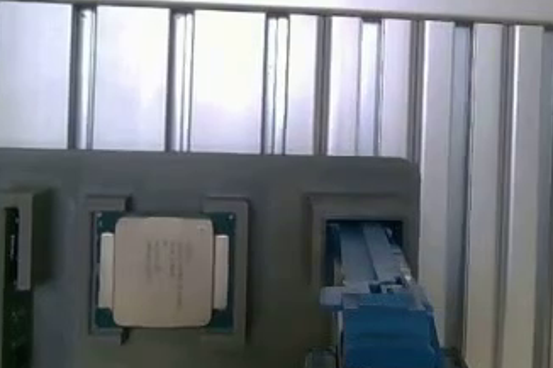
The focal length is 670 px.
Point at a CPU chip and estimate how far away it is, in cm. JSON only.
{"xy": [163, 272], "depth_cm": 25.1}
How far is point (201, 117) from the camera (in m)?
0.273
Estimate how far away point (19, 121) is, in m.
0.266
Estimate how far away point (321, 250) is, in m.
0.261
